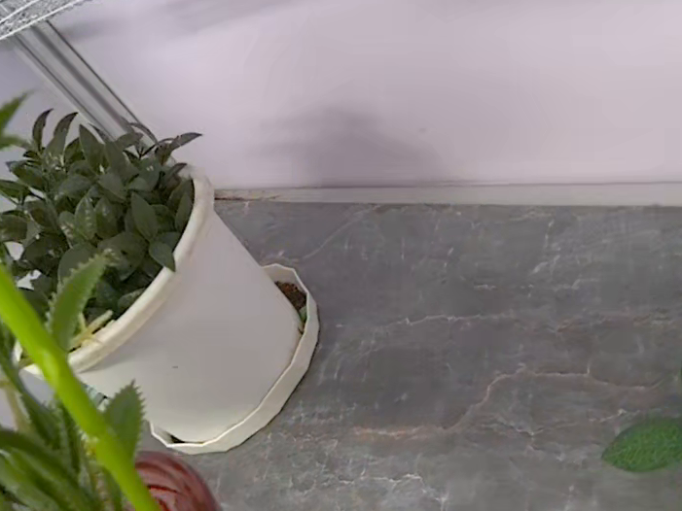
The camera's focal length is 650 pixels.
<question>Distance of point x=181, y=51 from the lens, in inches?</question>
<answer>Around 25 in.</answer>
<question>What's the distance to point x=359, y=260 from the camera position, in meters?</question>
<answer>Around 0.54 m.</answer>
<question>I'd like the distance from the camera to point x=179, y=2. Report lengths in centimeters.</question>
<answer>Around 59 cm.</answer>
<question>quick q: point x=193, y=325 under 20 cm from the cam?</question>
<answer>No.</answer>
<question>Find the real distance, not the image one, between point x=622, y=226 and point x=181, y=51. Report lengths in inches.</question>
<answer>Around 17 in.</answer>
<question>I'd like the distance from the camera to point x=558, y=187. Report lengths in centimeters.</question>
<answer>Around 47 cm.</answer>
